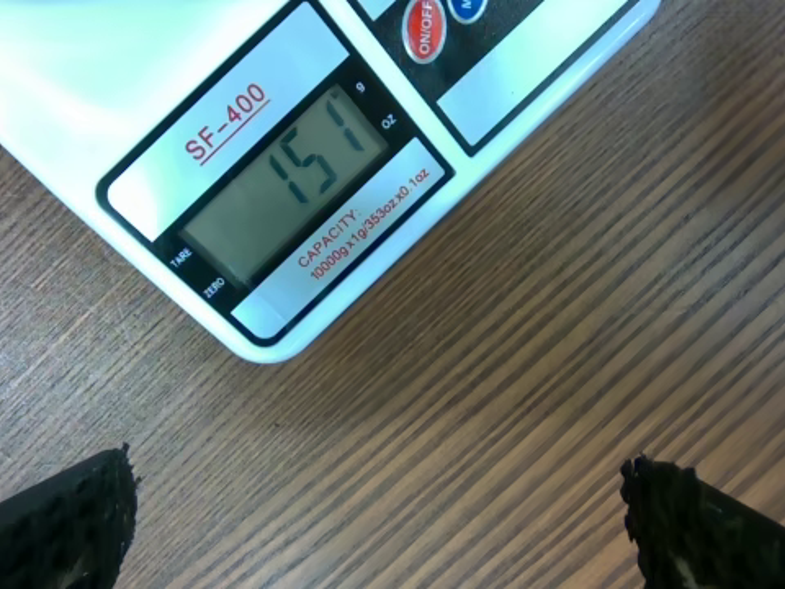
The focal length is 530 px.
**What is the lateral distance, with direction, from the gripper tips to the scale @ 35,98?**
left 8 cm

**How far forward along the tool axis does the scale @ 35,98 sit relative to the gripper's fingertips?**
about 5 cm

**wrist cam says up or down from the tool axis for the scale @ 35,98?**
up

